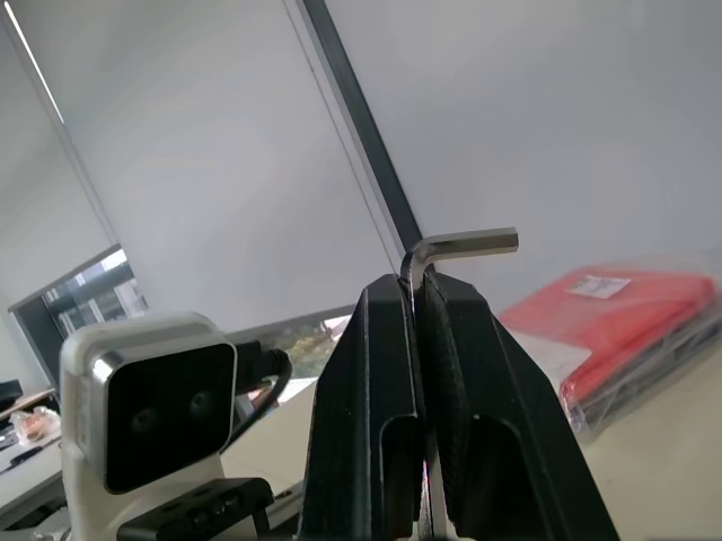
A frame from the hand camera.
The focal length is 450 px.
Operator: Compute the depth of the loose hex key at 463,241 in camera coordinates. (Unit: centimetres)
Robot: 10.0 cm
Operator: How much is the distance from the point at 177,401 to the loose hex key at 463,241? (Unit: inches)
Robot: 3.7 in
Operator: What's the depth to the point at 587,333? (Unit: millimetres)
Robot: 406 mm
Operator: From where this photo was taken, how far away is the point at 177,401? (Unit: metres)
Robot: 0.130 m
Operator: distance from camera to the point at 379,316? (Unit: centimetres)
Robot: 7.5 cm
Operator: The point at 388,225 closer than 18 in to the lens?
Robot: no
